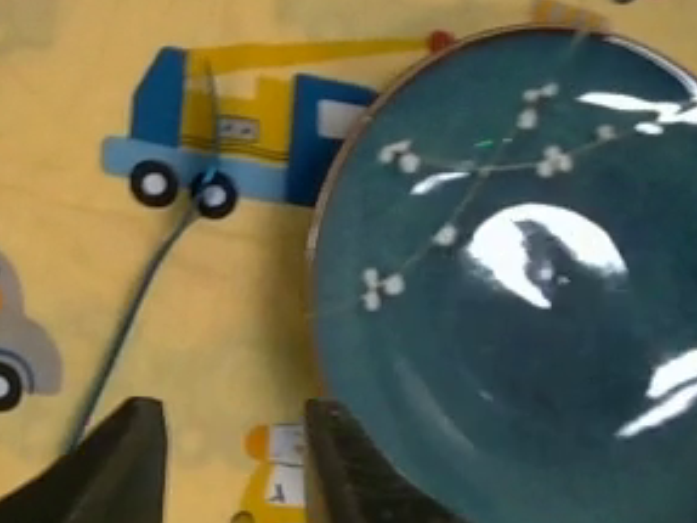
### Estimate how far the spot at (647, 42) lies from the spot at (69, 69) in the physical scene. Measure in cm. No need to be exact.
I get 24 centimetres.

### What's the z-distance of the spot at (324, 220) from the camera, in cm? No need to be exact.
34 centimetres.

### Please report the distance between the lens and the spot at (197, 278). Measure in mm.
Around 346 millimetres.

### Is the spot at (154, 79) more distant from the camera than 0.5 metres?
No.

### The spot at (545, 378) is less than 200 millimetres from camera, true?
No.

